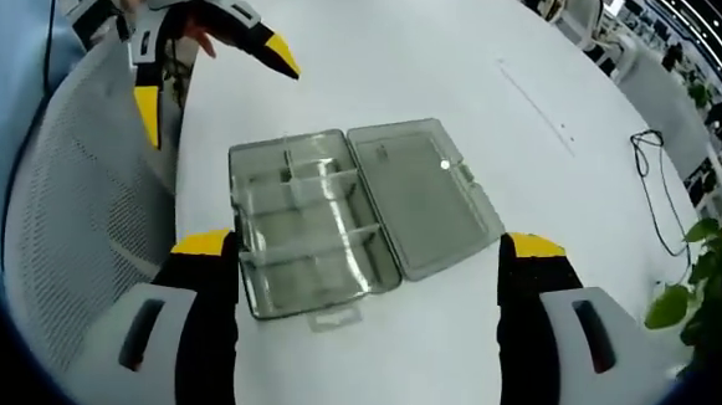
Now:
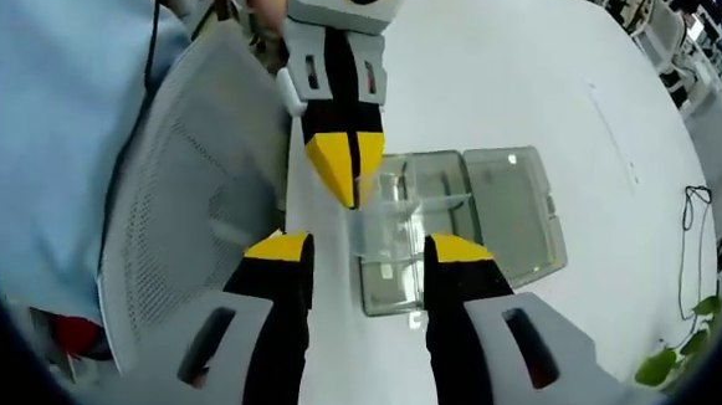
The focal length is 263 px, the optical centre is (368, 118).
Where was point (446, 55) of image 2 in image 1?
[337, 50]
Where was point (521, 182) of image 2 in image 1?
[427, 156]
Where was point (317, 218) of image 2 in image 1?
[208, 218]
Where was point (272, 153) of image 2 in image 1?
[164, 161]
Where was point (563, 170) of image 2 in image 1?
[479, 141]
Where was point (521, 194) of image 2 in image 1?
[427, 167]
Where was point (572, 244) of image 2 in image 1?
[509, 215]
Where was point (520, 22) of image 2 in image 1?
[418, 16]
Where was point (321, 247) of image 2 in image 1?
hidden
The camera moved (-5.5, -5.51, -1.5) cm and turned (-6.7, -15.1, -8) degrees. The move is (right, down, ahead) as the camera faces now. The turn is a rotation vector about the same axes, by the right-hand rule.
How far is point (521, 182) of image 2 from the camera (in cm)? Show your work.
In image 1: (427, 156)
Lens distortion: too large to triangulate
Estimated depth ≈ 26.8 cm
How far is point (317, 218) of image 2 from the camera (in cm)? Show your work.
In image 1: (208, 218)
Lens distortion: too large to triangulate
Estimated depth ≈ 26.9 cm
